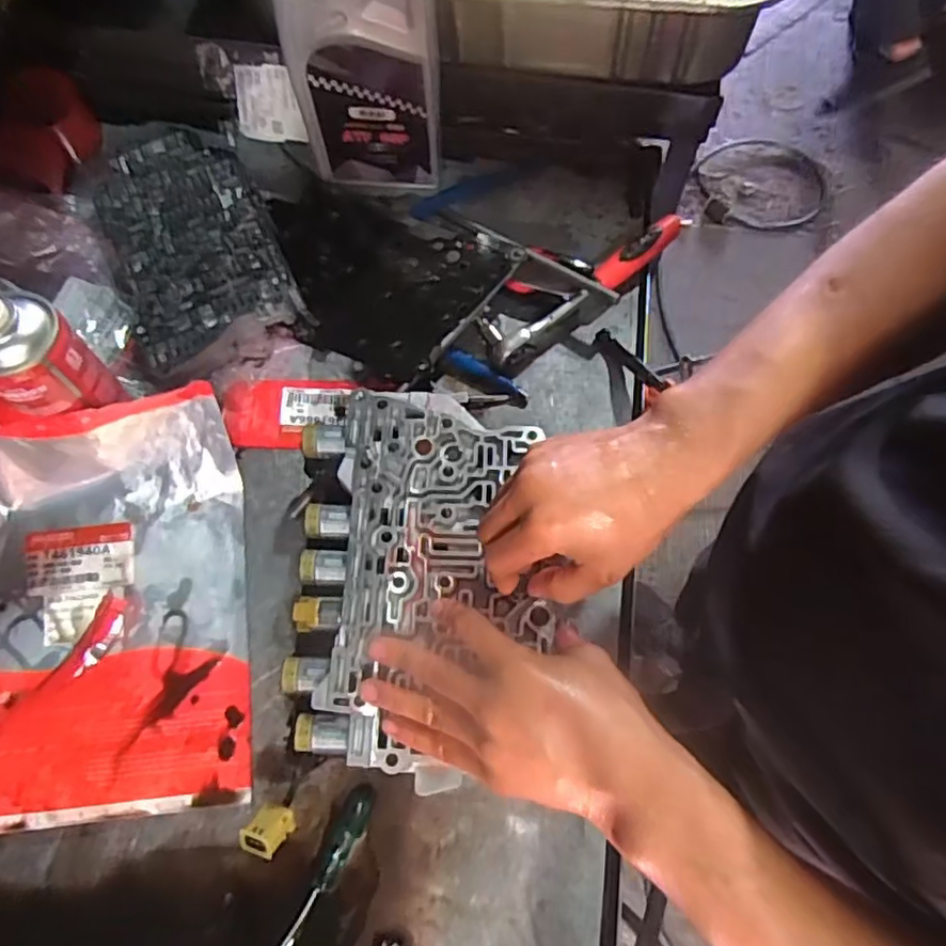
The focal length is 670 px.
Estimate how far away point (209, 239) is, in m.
0.597
